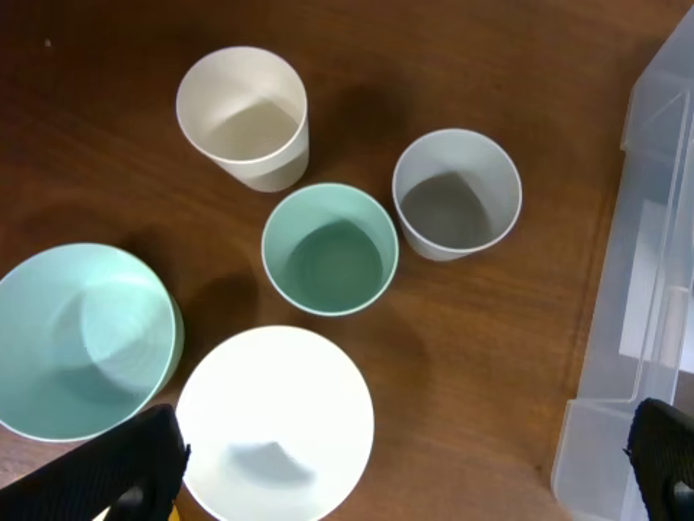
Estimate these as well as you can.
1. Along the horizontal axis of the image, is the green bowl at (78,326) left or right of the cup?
left
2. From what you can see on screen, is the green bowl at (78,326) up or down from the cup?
down
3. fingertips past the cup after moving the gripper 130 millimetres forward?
no
